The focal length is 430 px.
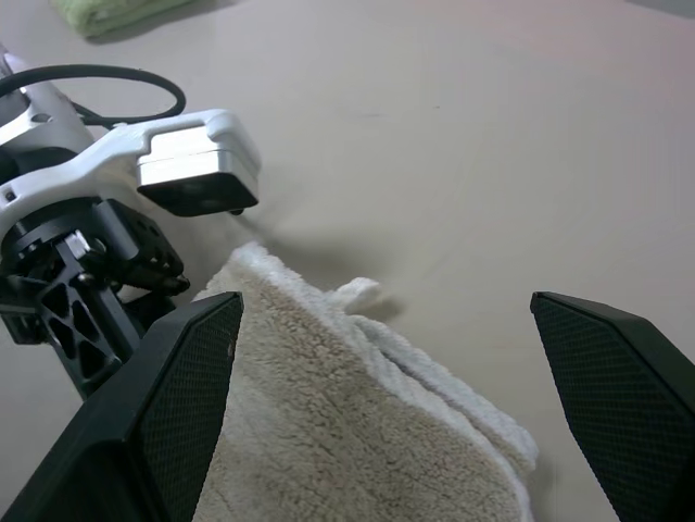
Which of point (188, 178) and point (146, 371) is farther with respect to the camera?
point (188, 178)

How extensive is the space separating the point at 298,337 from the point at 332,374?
18mm

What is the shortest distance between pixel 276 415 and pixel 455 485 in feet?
0.210

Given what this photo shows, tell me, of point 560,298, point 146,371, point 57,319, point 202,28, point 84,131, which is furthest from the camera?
point 202,28

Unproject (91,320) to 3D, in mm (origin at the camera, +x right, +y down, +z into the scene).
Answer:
(-80, 19, 137)

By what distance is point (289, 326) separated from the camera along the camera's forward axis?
0.155 m

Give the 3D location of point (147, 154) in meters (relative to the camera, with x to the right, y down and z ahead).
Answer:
(-0.074, -0.041, 0.164)

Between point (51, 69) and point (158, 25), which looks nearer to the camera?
point (51, 69)

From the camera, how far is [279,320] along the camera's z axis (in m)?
0.157

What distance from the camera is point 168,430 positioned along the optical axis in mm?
63

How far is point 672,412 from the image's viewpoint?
0.060 meters

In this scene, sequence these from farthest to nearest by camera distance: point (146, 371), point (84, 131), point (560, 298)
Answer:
point (84, 131) > point (560, 298) > point (146, 371)

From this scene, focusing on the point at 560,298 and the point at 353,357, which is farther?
the point at 353,357

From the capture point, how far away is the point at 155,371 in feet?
0.210

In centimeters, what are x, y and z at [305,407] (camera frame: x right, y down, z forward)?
(-1.2, 5.0, 14.6)

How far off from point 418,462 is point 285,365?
0.056 meters

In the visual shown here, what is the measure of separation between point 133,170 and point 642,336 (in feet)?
0.563

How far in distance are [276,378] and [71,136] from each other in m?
0.141

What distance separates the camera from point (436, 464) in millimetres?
144

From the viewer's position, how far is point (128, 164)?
0.547ft

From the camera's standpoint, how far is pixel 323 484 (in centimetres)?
14.0

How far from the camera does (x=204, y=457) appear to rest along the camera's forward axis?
7.6 centimetres

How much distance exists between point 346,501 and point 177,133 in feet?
0.474
